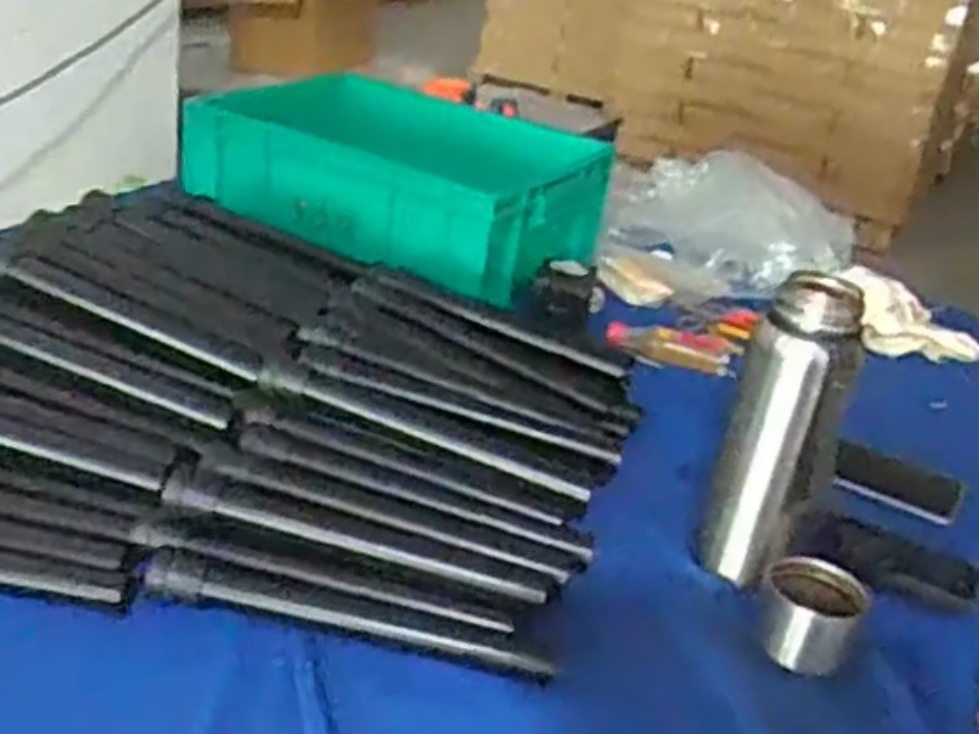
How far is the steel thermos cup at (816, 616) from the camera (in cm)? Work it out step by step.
Endpoints: (816, 558), (816, 677)
Physical size ~ 7.7 cm
Size in the image = 677 - 558 = 119 px
Focal length ~ 1070 px
Distance from the camera = focal length * physical size / size in the image = 1070 * 7.7 / 119 = 69.2 cm
